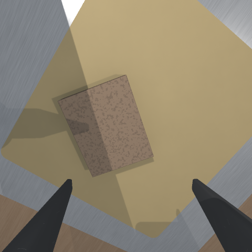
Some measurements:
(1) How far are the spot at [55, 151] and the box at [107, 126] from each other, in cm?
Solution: 10.0
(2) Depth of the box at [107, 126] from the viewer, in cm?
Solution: 25.2
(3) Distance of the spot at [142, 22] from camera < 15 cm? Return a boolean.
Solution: false
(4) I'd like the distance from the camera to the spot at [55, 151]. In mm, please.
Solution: 283
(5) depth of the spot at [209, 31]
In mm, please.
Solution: 253
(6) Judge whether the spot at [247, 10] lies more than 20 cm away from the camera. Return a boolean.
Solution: true
